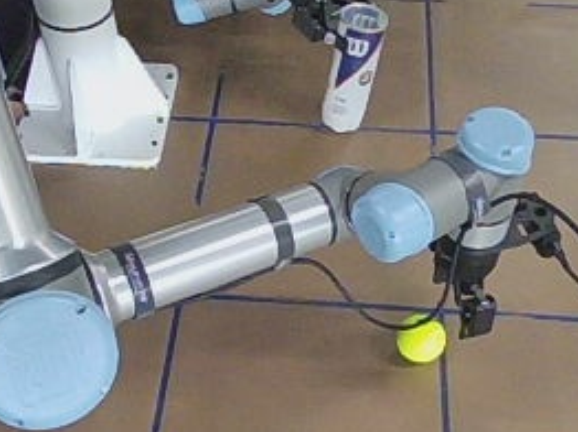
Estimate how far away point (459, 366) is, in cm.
118.0
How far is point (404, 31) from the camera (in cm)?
162.7
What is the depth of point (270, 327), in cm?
122.0
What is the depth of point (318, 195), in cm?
88.4
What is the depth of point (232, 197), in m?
1.372
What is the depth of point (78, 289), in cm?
65.1
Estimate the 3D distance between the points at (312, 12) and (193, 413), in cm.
68.3
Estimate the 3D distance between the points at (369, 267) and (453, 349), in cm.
19.7
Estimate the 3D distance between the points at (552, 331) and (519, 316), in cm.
5.3
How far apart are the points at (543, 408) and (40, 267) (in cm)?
76.8
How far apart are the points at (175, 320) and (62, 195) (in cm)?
33.2
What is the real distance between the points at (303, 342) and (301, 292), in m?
0.094
